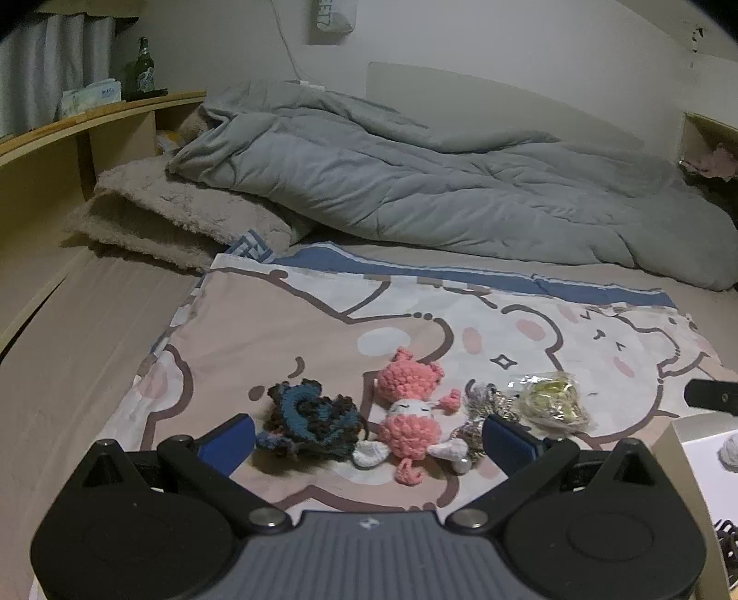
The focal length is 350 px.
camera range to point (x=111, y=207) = 50.1 centimeters
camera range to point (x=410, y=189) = 63.6 centimeters
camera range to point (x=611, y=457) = 7.2 centimeters
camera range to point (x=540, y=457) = 8.2 centimeters
